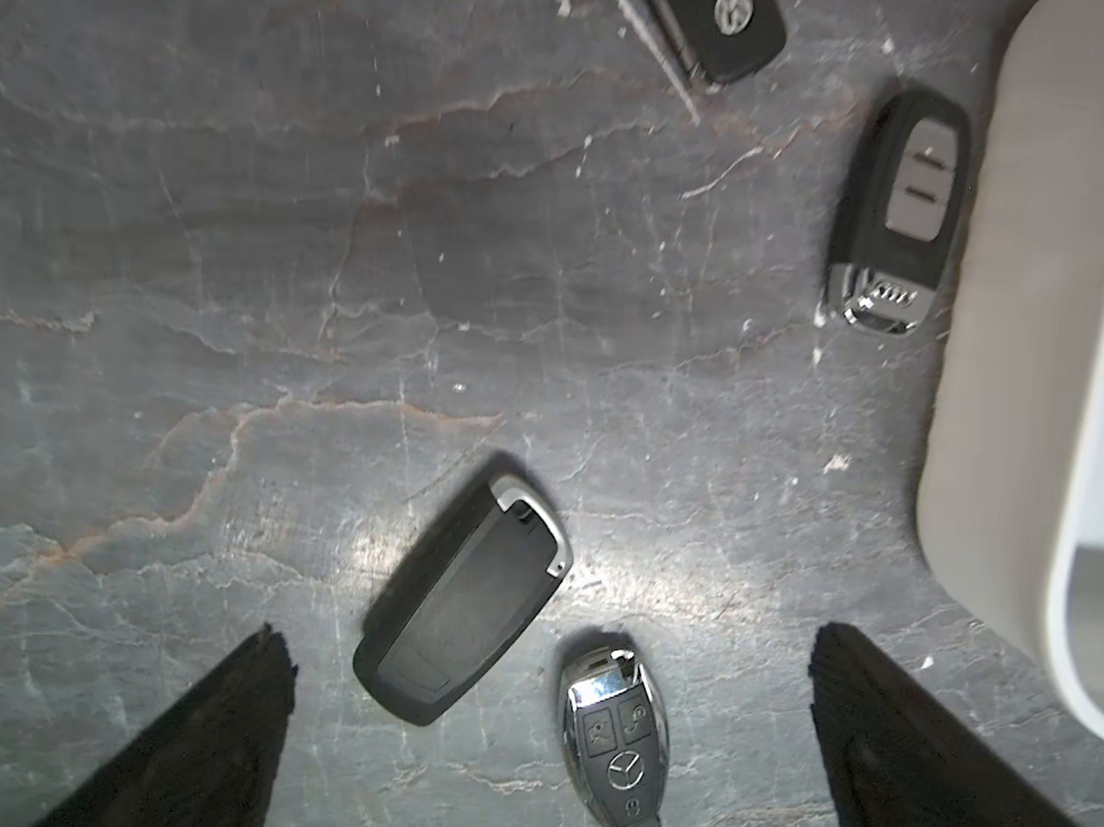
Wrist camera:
Is the car key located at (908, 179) more than 4 inches in width? Answer: No.
which way would the car key have to go, left or right, to be in the middle of the frame horizontally? Answer: Left.
